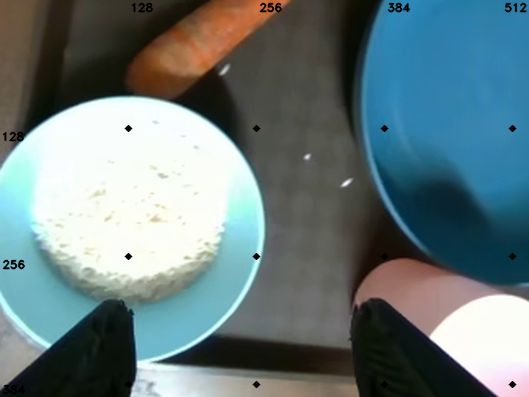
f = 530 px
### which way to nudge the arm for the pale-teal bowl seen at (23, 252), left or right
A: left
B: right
A: left

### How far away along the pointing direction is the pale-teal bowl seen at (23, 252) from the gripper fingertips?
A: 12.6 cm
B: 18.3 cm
A: 12.6 cm

